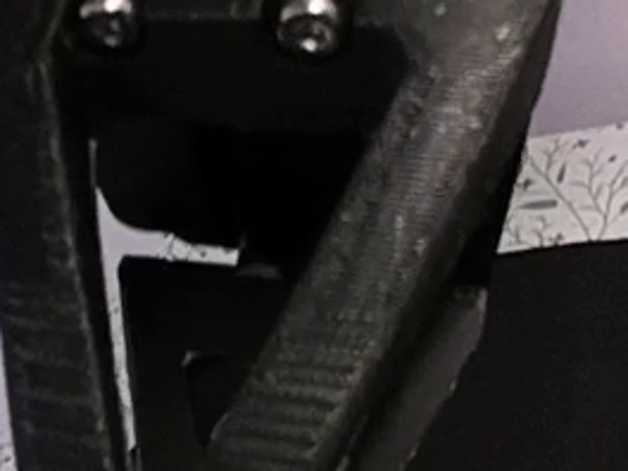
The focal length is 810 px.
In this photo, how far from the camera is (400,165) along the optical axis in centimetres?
7.1

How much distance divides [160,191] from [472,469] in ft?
1.033

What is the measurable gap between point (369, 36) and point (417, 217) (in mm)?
19

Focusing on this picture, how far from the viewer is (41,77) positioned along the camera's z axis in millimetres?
76

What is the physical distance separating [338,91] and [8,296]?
1.53 inches

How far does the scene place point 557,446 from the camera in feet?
1.217

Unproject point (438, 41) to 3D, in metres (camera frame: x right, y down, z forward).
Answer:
(0.012, -0.018, 0.074)

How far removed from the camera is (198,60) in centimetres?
8.2

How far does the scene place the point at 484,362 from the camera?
1.468 ft

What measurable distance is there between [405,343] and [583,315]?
400 mm

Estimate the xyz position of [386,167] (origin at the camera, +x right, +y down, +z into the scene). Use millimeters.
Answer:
(6, -6, 71)

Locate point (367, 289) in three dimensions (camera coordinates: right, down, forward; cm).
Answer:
(0.5, 0.5, 6.9)

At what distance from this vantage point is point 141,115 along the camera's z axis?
0.090 metres

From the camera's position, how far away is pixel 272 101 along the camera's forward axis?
8.6 centimetres

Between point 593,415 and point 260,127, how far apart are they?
336 millimetres

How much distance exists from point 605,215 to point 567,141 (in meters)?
0.123

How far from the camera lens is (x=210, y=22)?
7.8 centimetres

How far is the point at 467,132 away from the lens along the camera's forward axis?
7.1 cm
